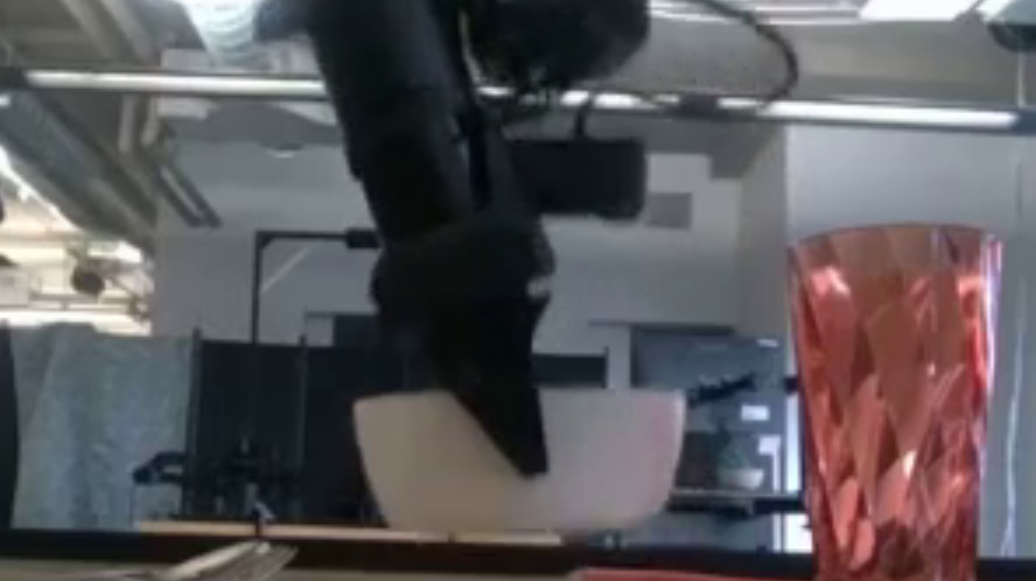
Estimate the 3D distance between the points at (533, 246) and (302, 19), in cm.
15.2
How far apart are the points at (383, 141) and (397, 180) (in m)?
0.016
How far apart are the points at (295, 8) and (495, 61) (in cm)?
9.2
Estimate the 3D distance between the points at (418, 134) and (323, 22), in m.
0.058
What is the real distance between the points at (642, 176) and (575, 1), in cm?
7.7
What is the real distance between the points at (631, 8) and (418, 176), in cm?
11.6
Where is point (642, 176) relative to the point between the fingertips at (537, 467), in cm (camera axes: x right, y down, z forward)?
3.9, -11.5, -3.1
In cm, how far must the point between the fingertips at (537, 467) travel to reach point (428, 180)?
12.6
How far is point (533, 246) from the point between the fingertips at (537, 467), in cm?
12.7
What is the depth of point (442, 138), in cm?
44.1
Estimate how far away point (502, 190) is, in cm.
44.0
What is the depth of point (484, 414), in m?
0.463
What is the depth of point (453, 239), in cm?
37.8
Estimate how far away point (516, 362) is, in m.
0.457
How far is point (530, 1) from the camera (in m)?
0.450
